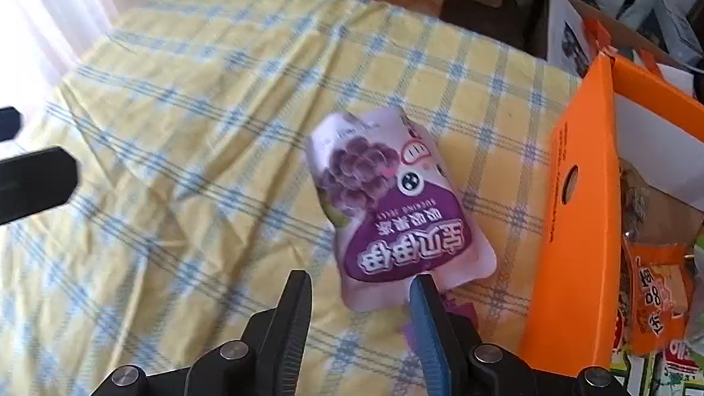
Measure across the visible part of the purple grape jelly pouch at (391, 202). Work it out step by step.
True size ≈ 6.0 cm
Opposite edges: (328, 219), (452, 186)
Size in the image = √((452 - 328)² + (219 - 186)²) = 128 px
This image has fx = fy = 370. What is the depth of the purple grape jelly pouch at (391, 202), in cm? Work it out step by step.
Depth = focal length · true size / size in the image = 370 · 6.0 / 128 = 17.3 cm
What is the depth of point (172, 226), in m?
0.18
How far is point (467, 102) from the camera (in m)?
0.22
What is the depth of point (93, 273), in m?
0.16
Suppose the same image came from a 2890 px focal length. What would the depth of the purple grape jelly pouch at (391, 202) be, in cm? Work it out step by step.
Depth = focal length · true size / size in the image = 2890 · 6.0 / 128 = 135.5 cm
